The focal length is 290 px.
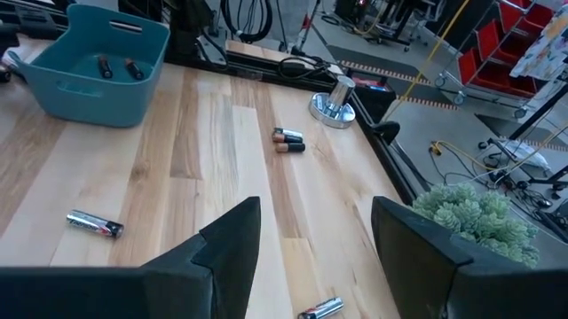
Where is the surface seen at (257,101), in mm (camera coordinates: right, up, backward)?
(-60, 115, -554)

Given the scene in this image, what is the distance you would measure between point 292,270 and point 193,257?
0.912 feet

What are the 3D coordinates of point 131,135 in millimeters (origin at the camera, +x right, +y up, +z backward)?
(-214, 35, -389)

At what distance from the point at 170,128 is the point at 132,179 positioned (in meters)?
0.111

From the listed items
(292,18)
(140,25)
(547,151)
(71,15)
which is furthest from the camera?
(547,151)

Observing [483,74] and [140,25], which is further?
[483,74]

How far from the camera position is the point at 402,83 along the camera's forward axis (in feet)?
10.998

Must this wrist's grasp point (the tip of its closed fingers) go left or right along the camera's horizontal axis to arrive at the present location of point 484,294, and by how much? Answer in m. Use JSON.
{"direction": "right", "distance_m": 0.025}

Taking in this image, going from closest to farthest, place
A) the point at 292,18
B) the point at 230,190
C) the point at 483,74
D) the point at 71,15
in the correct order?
1. the point at 230,190
2. the point at 71,15
3. the point at 292,18
4. the point at 483,74

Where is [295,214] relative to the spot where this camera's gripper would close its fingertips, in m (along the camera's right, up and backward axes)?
(-0.002, -0.053, -0.271)

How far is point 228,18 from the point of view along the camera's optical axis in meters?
1.375

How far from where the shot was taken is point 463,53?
368.7 centimetres

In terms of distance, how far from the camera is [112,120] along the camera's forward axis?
371 mm

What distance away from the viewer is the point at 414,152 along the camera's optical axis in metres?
2.405

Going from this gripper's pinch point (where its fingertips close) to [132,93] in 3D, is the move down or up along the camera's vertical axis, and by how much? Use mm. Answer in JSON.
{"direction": "up", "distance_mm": 101}

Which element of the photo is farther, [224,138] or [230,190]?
[224,138]

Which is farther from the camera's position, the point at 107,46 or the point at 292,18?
the point at 292,18

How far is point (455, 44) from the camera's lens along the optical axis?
12.495 feet

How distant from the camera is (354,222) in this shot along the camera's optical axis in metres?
0.406

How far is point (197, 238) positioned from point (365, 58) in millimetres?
3860

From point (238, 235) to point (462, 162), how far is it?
2947 millimetres

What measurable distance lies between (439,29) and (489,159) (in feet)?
9.717

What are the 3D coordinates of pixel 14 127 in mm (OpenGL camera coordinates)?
(-327, 40, -337)

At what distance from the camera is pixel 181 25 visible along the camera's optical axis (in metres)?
0.525

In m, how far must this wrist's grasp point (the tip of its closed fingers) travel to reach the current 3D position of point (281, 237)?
0.252

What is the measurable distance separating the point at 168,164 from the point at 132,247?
0.401ft

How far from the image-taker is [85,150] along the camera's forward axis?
0.347 m
